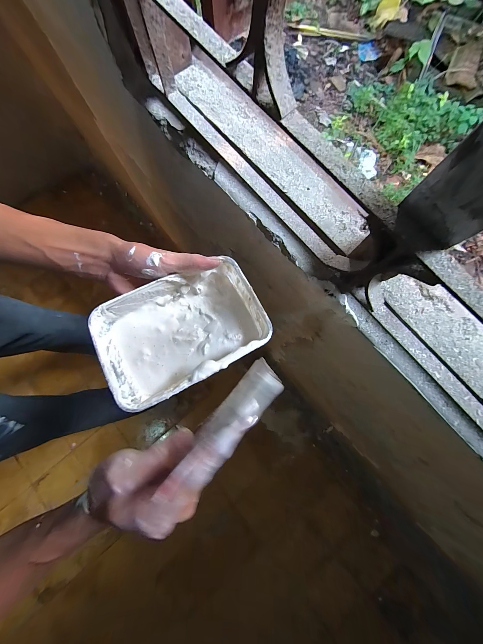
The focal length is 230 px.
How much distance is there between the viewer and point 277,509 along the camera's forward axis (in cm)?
101.1

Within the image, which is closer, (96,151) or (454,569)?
(454,569)

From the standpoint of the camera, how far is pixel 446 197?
0.147 meters

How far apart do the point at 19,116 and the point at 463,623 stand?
2949 millimetres

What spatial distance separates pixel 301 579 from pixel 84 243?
1457 millimetres

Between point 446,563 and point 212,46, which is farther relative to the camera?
point 446,563

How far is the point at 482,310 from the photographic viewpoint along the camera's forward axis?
0.530 feet

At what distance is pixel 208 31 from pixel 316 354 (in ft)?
1.589

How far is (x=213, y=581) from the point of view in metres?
1.002

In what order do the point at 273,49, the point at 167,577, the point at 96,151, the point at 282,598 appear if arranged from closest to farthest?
the point at 273,49, the point at 282,598, the point at 167,577, the point at 96,151

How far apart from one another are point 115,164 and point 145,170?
33.50 inches

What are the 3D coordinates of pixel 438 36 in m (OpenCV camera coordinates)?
(1.280, -1.857, 1.509)

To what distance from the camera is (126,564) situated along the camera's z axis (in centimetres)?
109.8

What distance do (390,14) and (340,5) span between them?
0.388 m

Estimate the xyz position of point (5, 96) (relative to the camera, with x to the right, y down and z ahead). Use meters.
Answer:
(-1.112, -1.061, 1.094)

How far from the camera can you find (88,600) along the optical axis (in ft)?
3.313

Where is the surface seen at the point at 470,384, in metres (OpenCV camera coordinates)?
(0.250, 0.068, 0.253)

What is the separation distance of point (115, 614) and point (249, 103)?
169.5 centimetres

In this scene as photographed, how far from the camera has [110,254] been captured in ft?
0.849

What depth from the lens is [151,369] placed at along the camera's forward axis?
0.260 m

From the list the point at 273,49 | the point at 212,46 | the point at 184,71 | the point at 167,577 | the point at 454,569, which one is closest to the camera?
the point at 273,49

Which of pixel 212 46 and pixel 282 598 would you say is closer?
pixel 212 46

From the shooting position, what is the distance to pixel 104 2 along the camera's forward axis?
28.4 centimetres
